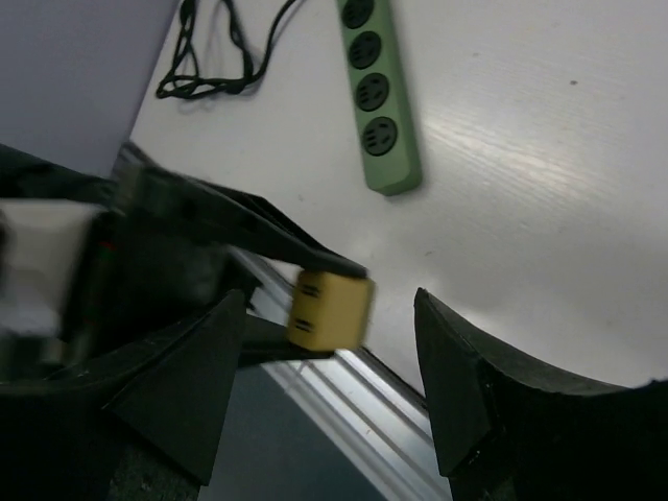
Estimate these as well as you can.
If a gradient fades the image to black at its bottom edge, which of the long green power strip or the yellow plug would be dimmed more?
the yellow plug
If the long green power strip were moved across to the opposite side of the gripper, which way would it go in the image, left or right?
left
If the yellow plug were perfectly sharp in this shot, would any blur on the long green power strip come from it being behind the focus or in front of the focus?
behind the focus
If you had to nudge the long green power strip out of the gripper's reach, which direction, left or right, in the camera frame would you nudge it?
right
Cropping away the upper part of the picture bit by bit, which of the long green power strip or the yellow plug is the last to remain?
the yellow plug
